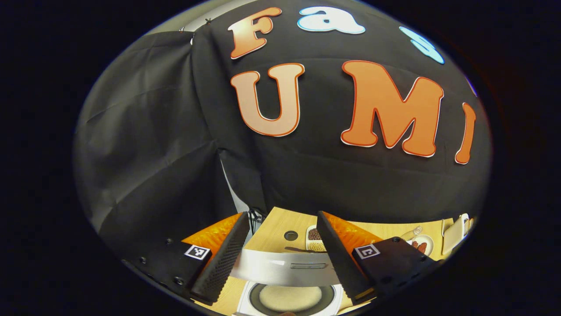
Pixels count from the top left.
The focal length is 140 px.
Say the depth of point (264, 110). Measure in inches. Digits only. 21.3
Say the depth of point (341, 208). Measure in inches. Digits only. 22.5
Say the depth of point (185, 128). Measure in inches. Digits only. 22.6
Say the depth of point (377, 202). Measure in inches. Digits only. 18.0
